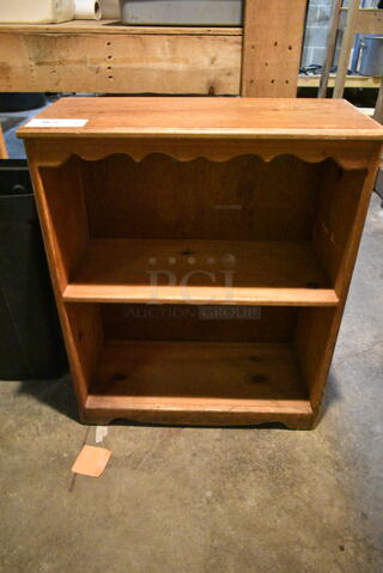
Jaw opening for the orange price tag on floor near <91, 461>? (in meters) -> About 0.094 meters.
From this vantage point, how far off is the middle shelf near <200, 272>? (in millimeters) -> Roughly 1312 millimeters.
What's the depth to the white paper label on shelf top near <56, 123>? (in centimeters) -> I'd say 109.3 centimeters.
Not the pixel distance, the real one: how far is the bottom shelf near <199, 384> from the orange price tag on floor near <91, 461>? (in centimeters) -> Just about 30.5 centimeters.
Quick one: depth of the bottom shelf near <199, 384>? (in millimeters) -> That's 1456 millimeters.
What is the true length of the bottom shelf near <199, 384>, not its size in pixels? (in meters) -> It's 0.504 meters long.
